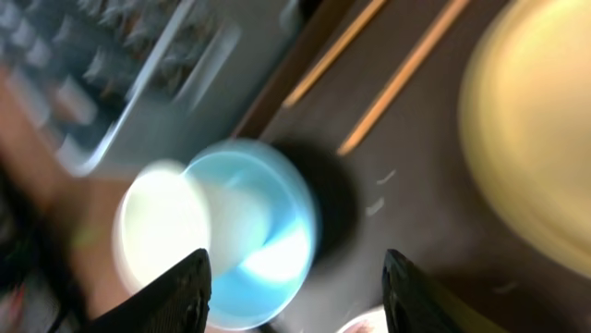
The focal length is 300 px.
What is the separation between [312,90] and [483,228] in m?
0.150

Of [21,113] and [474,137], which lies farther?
[21,113]

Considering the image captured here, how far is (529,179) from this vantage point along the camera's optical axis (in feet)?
0.569

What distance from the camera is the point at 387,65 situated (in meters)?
0.213

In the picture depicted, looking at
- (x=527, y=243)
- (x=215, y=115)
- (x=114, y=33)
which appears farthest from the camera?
(x=114, y=33)

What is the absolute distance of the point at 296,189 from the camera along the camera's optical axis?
0.218 meters

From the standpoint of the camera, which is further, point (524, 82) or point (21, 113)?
point (21, 113)

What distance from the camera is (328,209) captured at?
0.732 feet

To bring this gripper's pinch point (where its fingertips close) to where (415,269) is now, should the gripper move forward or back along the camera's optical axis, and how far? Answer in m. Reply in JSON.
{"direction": "back", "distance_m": 0.017}

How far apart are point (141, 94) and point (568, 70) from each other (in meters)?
0.248

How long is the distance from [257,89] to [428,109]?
0.130 meters

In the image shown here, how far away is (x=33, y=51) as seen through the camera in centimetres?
28.6

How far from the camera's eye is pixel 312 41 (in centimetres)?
23.3

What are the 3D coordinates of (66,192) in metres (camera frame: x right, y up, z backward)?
(-0.275, -0.034, -0.360)

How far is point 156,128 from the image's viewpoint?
201mm

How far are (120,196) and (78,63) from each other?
0.149m

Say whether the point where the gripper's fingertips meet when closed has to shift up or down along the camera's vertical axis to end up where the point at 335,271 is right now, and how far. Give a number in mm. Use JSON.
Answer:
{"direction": "down", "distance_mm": 42}

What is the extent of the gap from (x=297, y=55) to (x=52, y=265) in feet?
1.229

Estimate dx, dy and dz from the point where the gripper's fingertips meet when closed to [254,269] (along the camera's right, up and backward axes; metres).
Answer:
(-0.031, -0.049, -0.145)

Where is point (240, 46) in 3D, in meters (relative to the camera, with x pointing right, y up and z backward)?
(-0.036, 0.082, -0.208)

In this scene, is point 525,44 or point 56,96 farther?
point 56,96

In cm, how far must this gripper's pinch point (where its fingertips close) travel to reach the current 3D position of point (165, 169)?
12.0

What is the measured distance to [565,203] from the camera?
0.546 feet

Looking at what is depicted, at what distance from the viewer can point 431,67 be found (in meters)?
0.201

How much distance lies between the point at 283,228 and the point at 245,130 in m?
0.086

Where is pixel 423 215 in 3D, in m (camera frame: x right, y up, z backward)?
(0.086, -0.034, -0.197)

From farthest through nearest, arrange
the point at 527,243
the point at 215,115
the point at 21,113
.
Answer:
1. the point at 21,113
2. the point at 215,115
3. the point at 527,243
